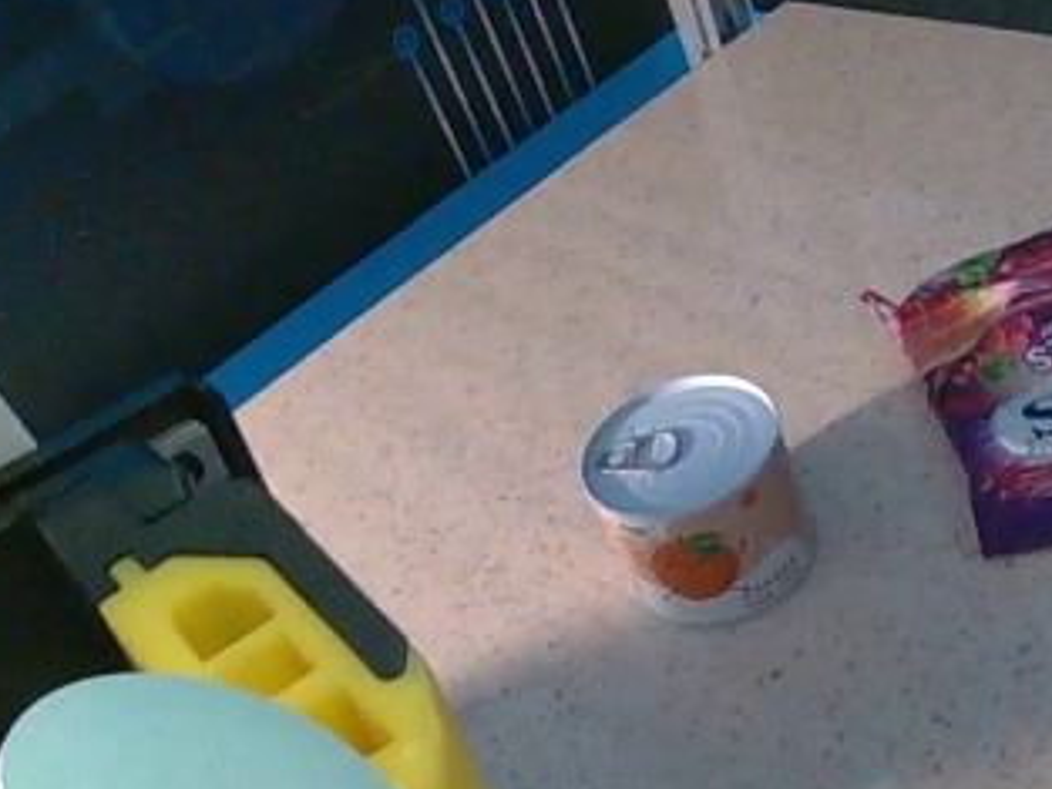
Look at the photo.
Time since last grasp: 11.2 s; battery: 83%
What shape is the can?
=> A short cylinder.
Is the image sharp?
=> No, it's slightly blurry.
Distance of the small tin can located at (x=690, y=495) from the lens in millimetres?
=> 460 mm
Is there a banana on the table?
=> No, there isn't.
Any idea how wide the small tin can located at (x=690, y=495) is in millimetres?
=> 69 mm
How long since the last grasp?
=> It has been 11.2 s since the last grasp.
